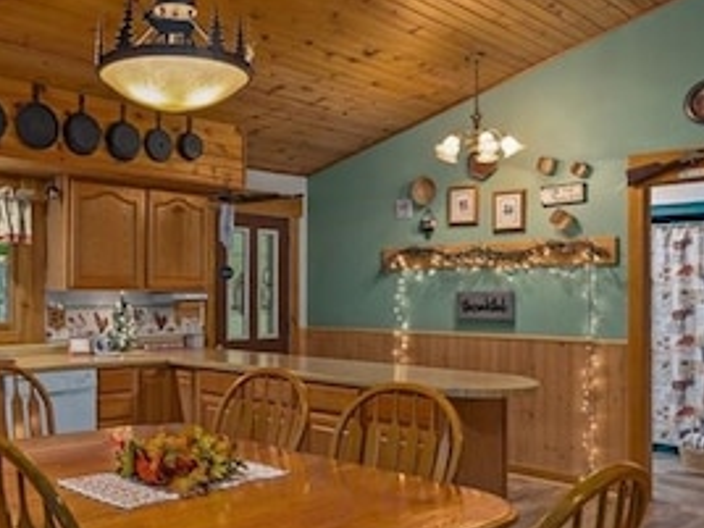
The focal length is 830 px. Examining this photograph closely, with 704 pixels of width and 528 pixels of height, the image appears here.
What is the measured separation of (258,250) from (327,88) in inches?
71.0

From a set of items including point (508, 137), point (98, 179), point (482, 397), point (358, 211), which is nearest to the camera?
point (482, 397)

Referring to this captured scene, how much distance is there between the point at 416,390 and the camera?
2647 mm

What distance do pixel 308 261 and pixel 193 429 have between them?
493cm

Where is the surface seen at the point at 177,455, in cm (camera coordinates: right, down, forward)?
(-47, 51, 216)

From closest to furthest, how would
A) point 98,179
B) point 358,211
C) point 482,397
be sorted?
point 482,397, point 98,179, point 358,211

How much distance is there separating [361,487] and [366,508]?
8.3 inches

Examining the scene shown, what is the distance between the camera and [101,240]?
5027mm

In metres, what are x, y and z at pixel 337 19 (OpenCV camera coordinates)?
(-0.10, -1.39, 4.81)

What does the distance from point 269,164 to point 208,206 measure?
3.72 ft

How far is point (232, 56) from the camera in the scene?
8.07ft

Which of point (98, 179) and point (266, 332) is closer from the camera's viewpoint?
point (98, 179)

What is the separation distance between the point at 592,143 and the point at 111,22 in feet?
10.7

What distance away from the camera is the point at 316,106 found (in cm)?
589

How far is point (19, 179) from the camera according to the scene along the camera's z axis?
4.94 m

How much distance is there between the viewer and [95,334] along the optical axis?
5.30 meters

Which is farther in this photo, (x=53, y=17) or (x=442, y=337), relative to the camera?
(x=442, y=337)

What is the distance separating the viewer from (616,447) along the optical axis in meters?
5.52

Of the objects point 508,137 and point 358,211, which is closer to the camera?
point 508,137

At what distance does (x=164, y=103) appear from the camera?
8.41 ft

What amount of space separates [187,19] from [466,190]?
4178 mm

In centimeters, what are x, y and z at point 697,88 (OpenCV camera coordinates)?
(206, -106, 540)

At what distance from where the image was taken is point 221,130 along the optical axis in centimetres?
569
